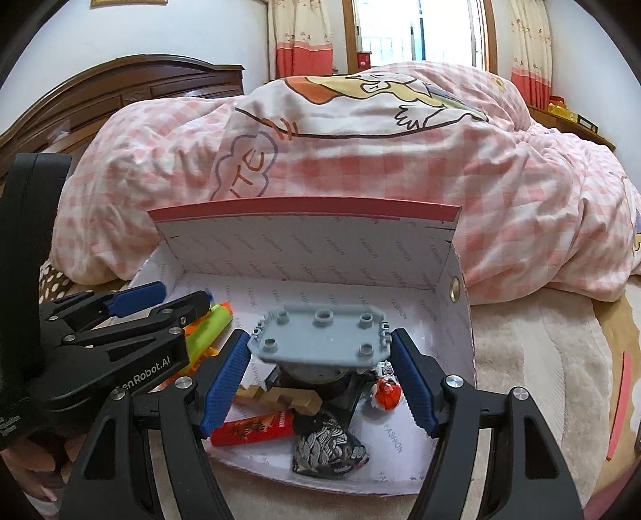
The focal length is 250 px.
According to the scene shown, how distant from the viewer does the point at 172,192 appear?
0.767ft

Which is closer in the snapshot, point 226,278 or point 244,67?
point 226,278

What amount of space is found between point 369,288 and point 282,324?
0.113 metres

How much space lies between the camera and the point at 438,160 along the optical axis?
0.174m

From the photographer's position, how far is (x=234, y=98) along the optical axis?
333mm

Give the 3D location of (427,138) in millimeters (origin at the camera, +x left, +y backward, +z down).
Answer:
(-91, -175, -112)

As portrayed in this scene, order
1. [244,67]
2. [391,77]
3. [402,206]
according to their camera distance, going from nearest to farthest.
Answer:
[402,206]
[391,77]
[244,67]

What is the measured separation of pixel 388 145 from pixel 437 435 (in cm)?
20.3

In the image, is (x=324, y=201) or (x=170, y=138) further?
(x=170, y=138)

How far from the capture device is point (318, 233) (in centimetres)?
18.7

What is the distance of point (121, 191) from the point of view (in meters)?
0.220

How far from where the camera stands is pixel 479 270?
180 mm

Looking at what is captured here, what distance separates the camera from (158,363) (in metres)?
0.084

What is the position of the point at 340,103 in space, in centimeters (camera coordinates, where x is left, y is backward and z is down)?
(-2.0, -20.8, -16.7)

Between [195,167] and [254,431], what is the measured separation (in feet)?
0.861

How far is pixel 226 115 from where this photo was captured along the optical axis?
30.2cm

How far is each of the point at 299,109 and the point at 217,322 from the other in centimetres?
21.6

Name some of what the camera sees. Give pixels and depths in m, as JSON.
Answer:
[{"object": "open cardboard box", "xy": [305, 240], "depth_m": 0.196}, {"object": "patterned pouch", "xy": [329, 448], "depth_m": 0.102}, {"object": "grey studded plate", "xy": [321, 336], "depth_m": 0.118}, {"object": "red pack", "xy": [252, 428], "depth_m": 0.125}]
